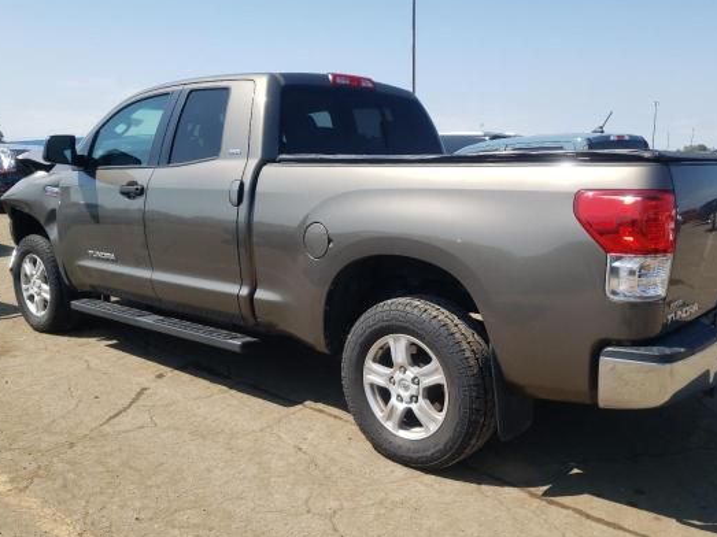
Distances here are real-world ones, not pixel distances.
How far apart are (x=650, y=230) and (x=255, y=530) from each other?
192cm

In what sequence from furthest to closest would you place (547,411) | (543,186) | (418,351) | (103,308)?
(103,308) > (547,411) > (418,351) > (543,186)

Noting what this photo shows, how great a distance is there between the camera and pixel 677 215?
2576mm

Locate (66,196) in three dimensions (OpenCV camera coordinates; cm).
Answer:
(-217, -53, 520)

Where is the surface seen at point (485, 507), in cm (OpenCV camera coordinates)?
(55, 103, 293)

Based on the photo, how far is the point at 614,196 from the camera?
2516mm

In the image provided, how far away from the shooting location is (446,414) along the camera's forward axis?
3093mm

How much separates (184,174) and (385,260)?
1555 mm

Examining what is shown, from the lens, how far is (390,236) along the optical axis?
10.3 ft

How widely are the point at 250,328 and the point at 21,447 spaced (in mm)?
1335

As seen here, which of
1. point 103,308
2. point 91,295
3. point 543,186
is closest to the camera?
point 543,186

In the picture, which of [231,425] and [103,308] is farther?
[103,308]

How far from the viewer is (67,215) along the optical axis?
5202mm

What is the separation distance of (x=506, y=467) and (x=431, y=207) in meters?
1.33

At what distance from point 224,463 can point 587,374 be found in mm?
1781

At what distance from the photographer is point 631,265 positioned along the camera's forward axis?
2.51m

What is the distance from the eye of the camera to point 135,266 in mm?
4687

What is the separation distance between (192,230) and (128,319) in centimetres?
90

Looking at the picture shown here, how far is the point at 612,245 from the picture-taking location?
2526 mm

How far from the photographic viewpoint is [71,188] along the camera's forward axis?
5.15 meters

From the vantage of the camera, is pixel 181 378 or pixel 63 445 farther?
pixel 181 378

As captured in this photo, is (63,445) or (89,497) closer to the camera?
(89,497)

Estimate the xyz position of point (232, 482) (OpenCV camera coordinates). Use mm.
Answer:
(-580, 988, 3168)
